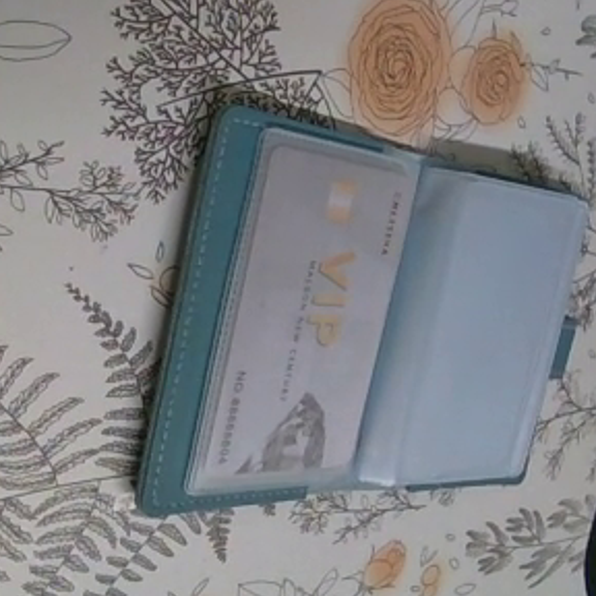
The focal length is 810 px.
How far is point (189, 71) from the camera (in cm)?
19.2
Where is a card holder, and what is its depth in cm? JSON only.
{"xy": [483, 270], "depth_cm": 24.3}
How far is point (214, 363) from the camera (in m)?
0.200
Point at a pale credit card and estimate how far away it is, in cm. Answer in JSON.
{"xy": [330, 203], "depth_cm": 21.0}
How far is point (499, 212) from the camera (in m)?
0.239
